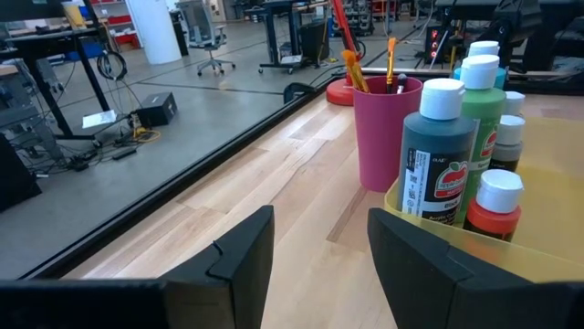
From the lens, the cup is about 0.322 m away.
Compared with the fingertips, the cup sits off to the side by 0.091 m to the right.
